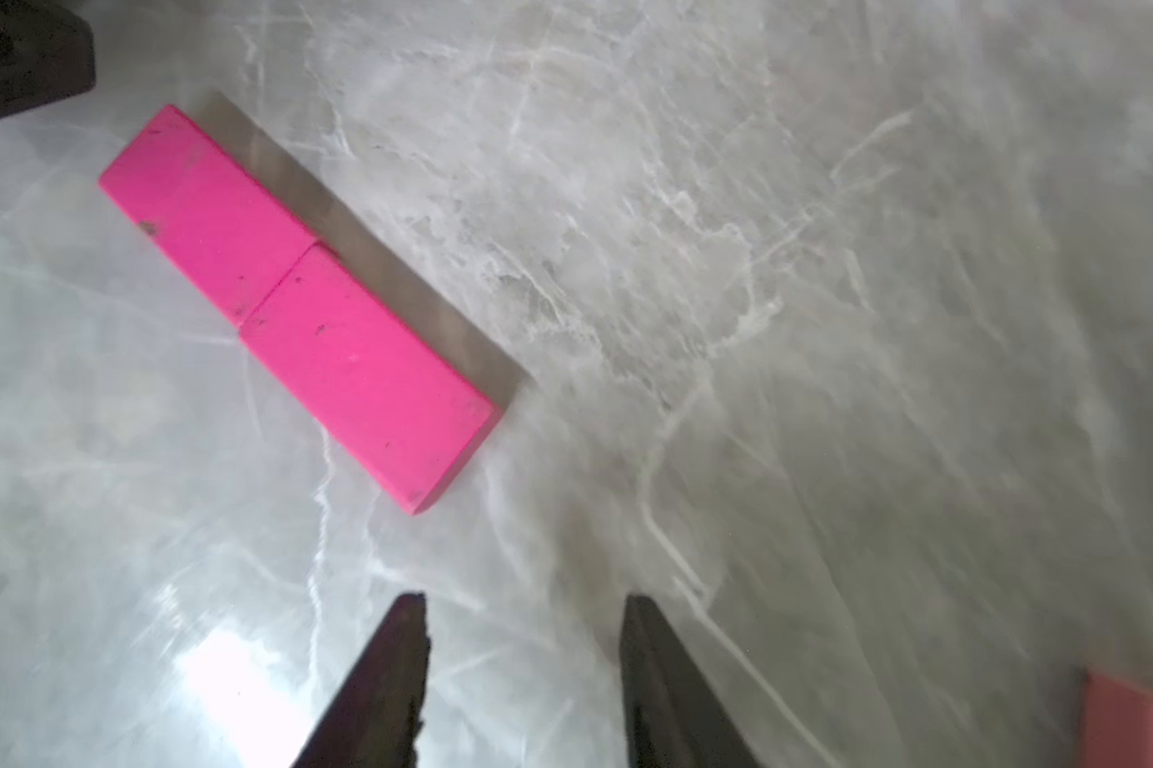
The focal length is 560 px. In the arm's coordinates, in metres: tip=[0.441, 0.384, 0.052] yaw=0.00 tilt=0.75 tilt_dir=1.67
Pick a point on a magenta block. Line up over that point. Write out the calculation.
Magenta block: at (381, 390)
Going straight down, the gripper lands at: (540, 589)
Error right in the picture ≈ -0.036 m
Error up in the picture ≈ 0.041 m
Picture right, in the arm's axes = (cos(yaw), sin(yaw)) = (cos(0.00), sin(0.00)) = (1.000, 0.000)
Picture up, in the arm's axes = (-sin(yaw), cos(yaw)) = (0.000, 1.000)
Move = error right · picture right + error up · picture up = -0.036 · (1.000, 0.000) + 0.041 · (0.000, 1.000) = (-0.036, 0.041) m
New position = tip + move = (0.441, 0.384) + (-0.036, 0.041) = (0.405, 0.425) m
Distance to move = √((-0.036)² + 0.041²) = 0.055 m
Lined up to begin with (within 0.02 m)? 0.055 ≥ 0.02, so no
